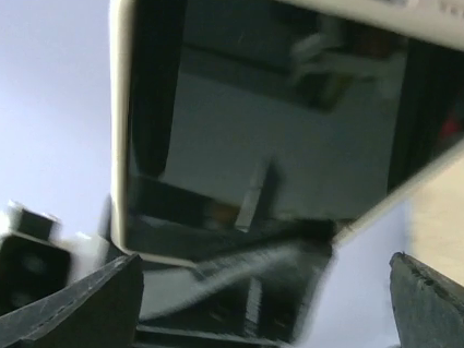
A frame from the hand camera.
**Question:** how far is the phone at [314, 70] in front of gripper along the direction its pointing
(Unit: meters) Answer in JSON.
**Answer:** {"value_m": 0.007}

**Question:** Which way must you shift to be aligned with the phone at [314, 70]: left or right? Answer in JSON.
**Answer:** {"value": "right"}

